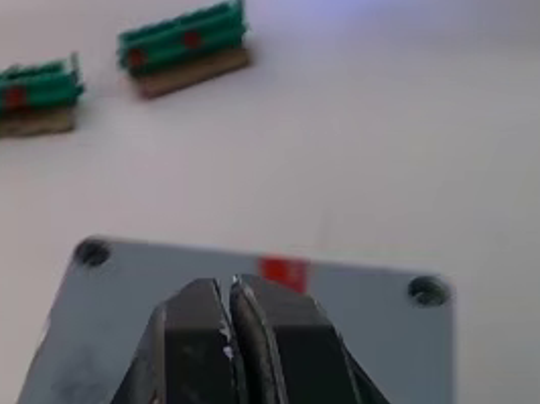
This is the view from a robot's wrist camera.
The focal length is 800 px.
> Pixel (384, 279) is how far from the camera?
approximately 16.0 centimeters
> I need the actual distance from pixel (78, 283) to pixel (201, 84), not the on-screen one.
approximately 15.1 centimeters
> Given pixel (258, 321) and pixel (201, 84), return the one farther from the camera.
pixel (201, 84)
> What's the range from the camera to pixel (210, 120)?
approximately 28.1 centimeters
> Check which of pixel (153, 61) and pixel (78, 283) is farther from the camera.
pixel (153, 61)
> Could you tell me how far apart pixel (210, 120) and pixel (384, 279) really are?
approximately 13.5 centimeters
> how far apart pixel (153, 61) and pixel (258, 321)
approximately 21.7 centimeters
> Please tell me the depth of pixel (128, 86) as seen from the camera.
approximately 29.2 centimeters
